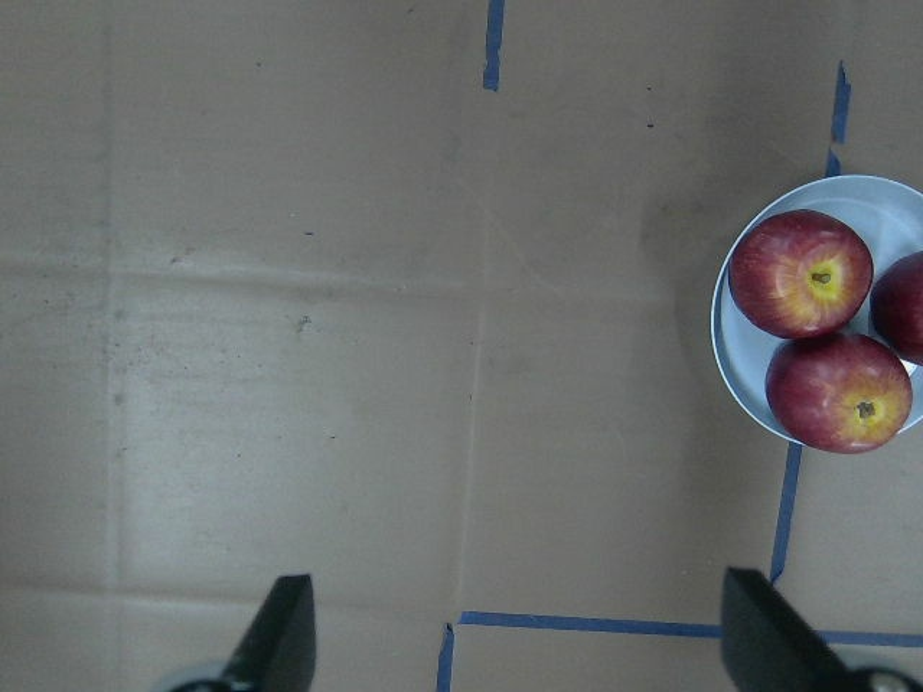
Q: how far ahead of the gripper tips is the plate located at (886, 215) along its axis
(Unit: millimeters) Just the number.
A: 310
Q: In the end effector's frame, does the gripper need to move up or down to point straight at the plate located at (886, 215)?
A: up
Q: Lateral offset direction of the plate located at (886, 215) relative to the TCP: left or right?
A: right
